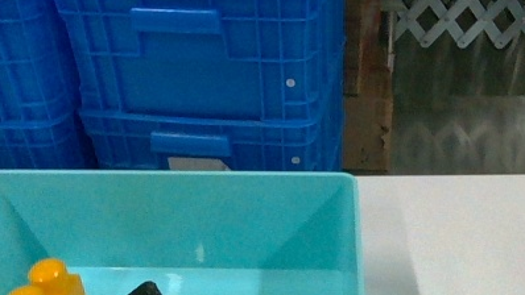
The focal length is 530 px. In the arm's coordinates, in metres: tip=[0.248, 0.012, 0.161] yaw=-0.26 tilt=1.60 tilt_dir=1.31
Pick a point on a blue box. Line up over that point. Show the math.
Blue box: pixel (249, 254)
Going straight down, the gripper lands: below the picture
Error right in the picture ~ -0.084 m
Error up in the picture ~ 0.301 m
Picture right, in the arm's axes = (cos(yaw), sin(yaw)) = (cos(-0.26), sin(-0.26)) = (0.966, -0.257)
Picture up, in the arm's axes = (-sin(yaw), cos(yaw)) = (0.257, 0.966)
Move = error right * picture right + error up * picture up = -0.084 * (0.966, -0.257) + 0.301 * (0.257, 0.966) = (-0.004, 0.312) m
New position = tip + move = (0.248, 0.012) + (-0.004, 0.312) = (0.244, 0.324) m
Length of the move = sqrt((-0.004)**2 + 0.312**2) = 0.312 m
Already lined up (within 0.02 m)? 0.312 >= 0.02, so no
